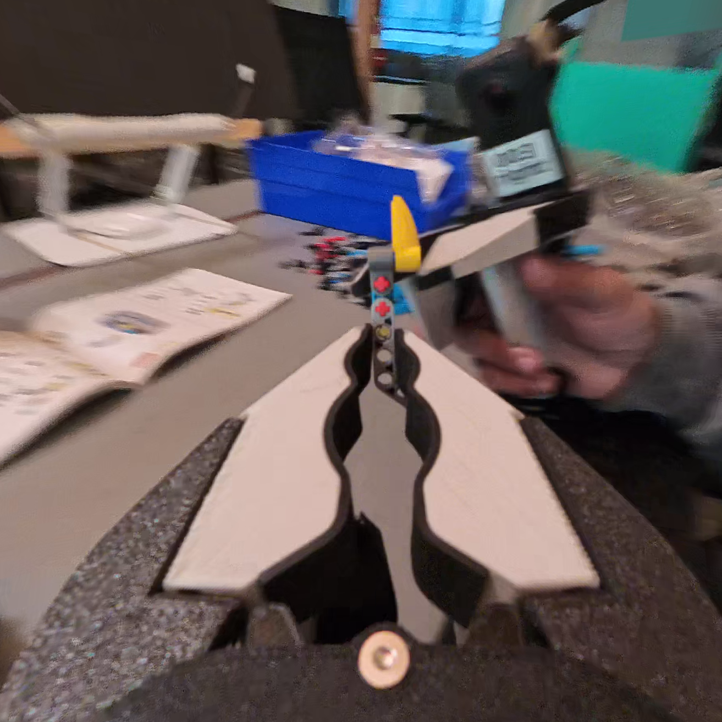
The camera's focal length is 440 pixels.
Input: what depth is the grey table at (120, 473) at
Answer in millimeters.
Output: around 269mm
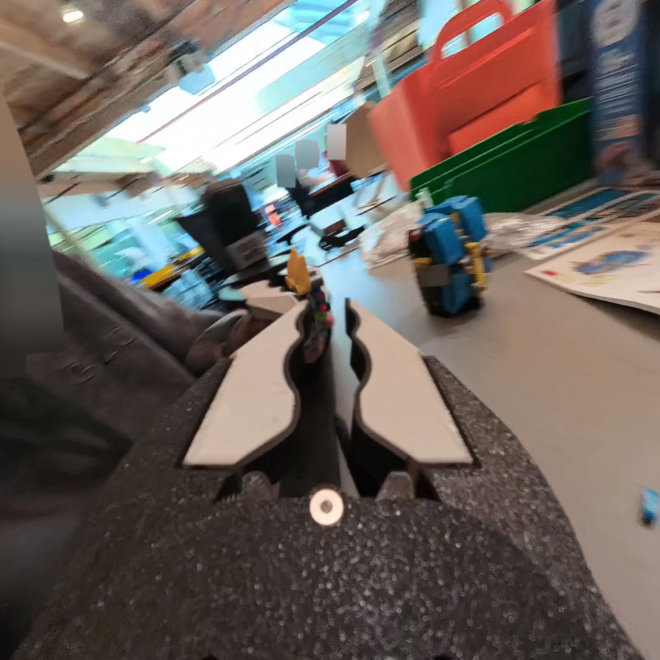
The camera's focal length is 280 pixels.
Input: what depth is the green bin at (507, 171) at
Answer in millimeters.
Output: around 436mm
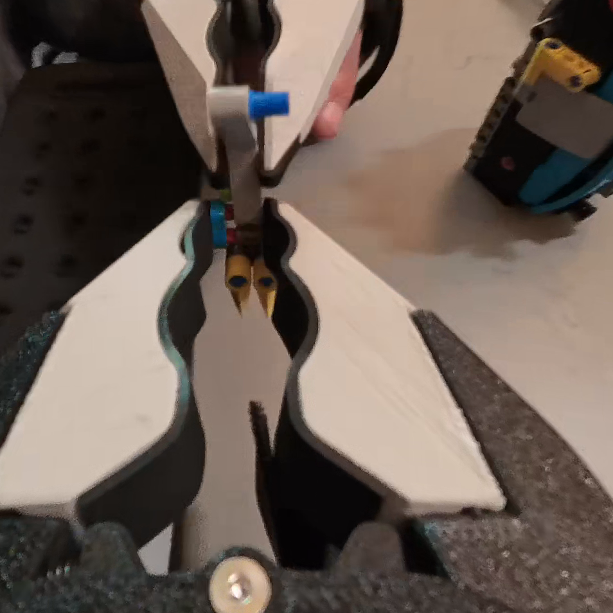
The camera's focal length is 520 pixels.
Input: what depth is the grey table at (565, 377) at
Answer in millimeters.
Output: around 225mm
